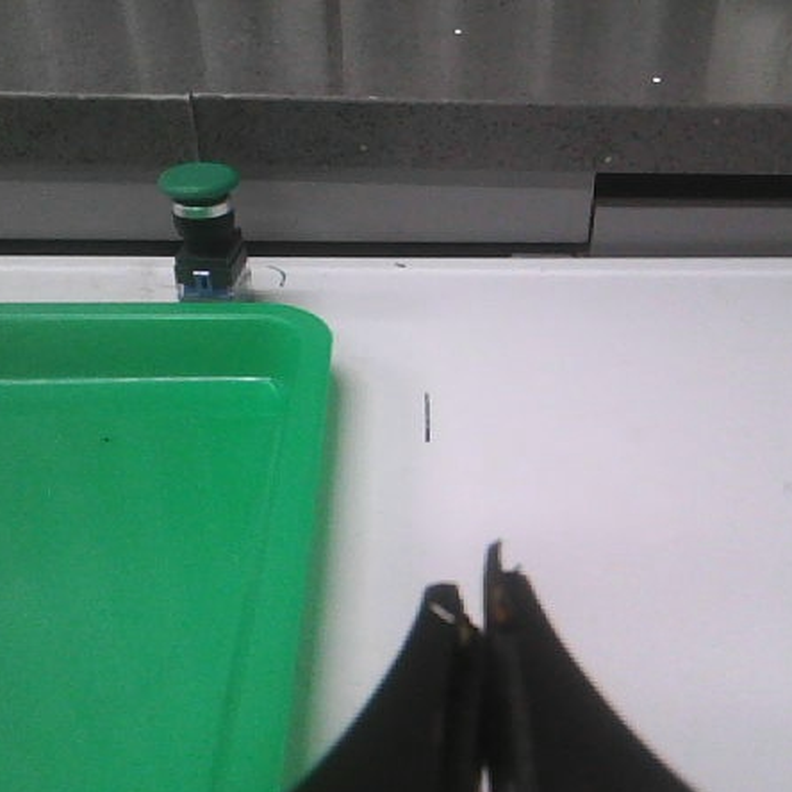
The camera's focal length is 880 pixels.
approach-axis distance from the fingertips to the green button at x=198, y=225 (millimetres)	336
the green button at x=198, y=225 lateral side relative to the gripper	left
